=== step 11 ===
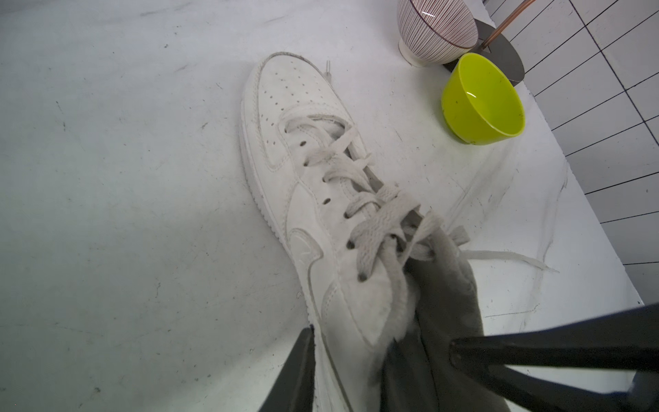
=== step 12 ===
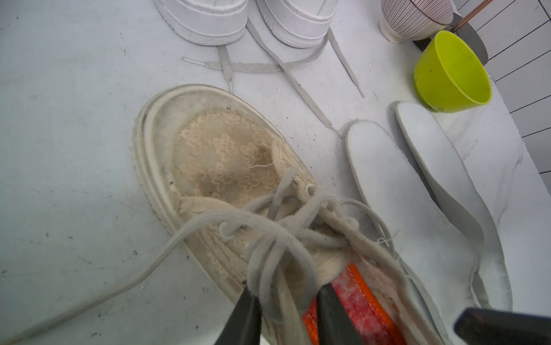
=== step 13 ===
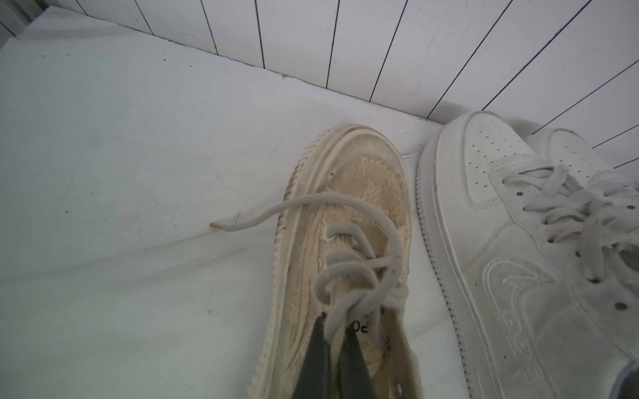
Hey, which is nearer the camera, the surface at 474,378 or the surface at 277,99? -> the surface at 474,378
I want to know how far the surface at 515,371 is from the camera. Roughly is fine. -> ~14cm
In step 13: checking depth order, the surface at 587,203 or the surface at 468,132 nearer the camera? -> the surface at 587,203
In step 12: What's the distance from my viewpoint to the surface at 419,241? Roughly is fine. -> ~19cm
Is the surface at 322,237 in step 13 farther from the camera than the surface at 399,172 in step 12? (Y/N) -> N
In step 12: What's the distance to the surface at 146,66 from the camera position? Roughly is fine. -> ~15cm
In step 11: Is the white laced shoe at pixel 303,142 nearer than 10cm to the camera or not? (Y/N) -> N
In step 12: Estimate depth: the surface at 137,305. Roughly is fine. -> ~12cm
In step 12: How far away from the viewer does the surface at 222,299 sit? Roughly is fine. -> ~13cm
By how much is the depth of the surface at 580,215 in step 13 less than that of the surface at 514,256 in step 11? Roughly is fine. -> 15cm
